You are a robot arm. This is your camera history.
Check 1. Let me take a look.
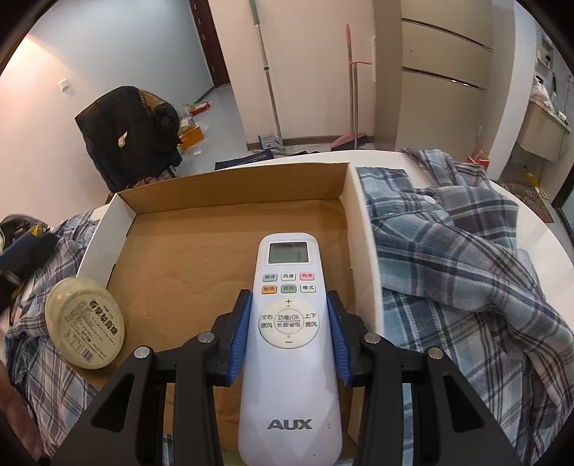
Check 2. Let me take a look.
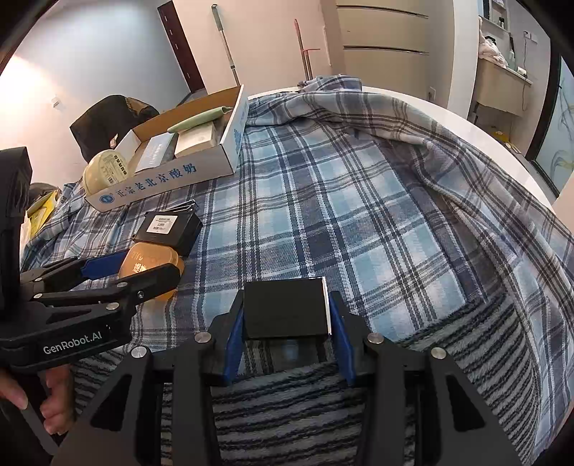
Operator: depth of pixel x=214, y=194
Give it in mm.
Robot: 203 mm, roughly.
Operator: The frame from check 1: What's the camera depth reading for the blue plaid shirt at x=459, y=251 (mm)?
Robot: That's 113 mm.
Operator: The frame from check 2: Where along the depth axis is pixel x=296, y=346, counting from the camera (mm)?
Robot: Maybe 116 mm.
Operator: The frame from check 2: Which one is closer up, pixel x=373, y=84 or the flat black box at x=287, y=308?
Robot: Going with the flat black box at x=287, y=308.
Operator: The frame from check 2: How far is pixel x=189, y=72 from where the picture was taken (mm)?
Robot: About 2912 mm from the camera.
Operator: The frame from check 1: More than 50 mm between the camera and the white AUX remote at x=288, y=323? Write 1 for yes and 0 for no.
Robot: 1
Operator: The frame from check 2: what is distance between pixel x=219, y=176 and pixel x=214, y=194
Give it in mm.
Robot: Around 28 mm.
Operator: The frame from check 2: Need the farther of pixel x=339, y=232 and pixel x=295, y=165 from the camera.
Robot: Pixel x=295, y=165 is more distant.
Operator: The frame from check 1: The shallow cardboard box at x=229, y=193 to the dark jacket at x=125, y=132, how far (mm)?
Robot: Around 1259 mm.
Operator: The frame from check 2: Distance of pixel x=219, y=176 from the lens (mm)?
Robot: It's roughly 219 mm from the lens.
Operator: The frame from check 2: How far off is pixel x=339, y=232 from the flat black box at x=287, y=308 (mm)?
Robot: Estimated: 76 mm.
